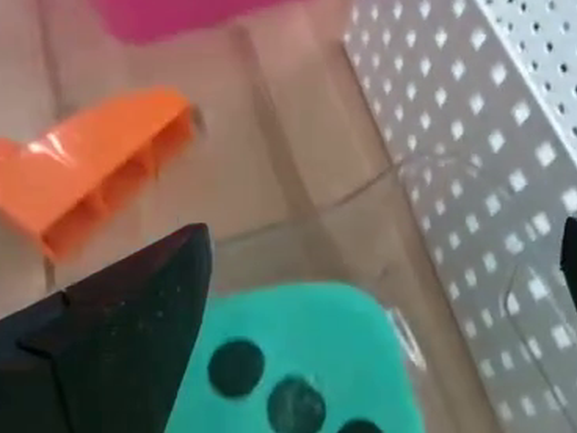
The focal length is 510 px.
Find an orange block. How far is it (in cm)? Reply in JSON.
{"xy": [61, 181], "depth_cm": 22.6}
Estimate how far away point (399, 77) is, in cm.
29.2
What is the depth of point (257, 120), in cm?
30.6
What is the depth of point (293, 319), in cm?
17.3
